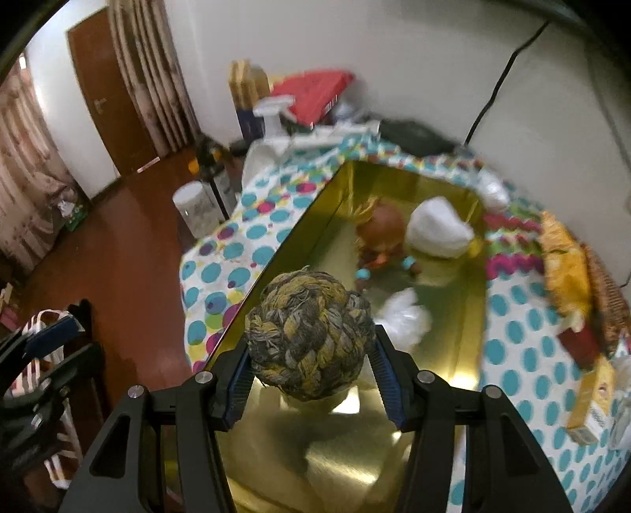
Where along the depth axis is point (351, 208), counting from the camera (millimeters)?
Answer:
Roughly 280 millimeters.
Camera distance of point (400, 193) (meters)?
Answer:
Estimated at 0.276 meters.
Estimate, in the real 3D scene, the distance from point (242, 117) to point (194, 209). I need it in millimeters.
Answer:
I'd say 243 millimeters.
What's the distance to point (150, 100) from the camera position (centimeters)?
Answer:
It's about 148.9 centimeters away.
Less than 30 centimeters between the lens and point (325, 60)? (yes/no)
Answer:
no
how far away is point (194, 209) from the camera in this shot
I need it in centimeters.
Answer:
I'd estimate 45.1 centimeters.
